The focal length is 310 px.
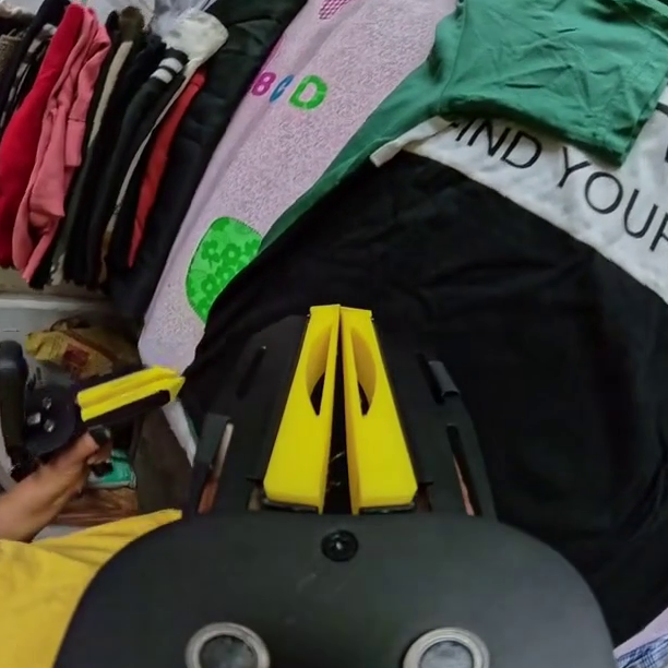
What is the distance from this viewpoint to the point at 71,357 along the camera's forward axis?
1983 mm

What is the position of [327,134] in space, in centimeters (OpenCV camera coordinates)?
(-0.6, -23.0, 30.9)

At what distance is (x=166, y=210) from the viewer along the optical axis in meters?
0.463

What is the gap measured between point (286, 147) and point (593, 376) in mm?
398

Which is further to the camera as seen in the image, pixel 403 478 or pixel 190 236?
pixel 190 236

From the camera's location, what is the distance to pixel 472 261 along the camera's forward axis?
0.772ft

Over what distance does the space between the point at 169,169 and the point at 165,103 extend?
0.118 metres

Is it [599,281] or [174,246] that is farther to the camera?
[174,246]

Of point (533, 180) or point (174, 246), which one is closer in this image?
point (533, 180)

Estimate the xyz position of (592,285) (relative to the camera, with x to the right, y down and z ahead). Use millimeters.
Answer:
(197, -32, 184)

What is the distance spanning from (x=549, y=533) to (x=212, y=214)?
53.2cm

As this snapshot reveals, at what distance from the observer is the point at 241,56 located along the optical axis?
366 millimetres

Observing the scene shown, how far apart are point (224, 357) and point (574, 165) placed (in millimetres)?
430

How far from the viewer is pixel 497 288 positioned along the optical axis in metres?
0.226

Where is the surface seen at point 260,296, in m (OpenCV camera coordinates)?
(-0.086, -0.044, 0.351)

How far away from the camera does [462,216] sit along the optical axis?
9.31 inches

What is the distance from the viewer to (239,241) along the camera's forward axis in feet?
1.239

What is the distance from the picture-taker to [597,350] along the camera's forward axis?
18.4cm

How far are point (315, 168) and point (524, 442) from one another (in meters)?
0.346

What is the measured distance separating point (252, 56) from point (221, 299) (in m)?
0.412

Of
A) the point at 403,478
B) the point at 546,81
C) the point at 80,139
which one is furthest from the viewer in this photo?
the point at 80,139

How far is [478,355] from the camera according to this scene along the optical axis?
0.236 meters

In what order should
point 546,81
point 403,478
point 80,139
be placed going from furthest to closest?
point 80,139, point 546,81, point 403,478
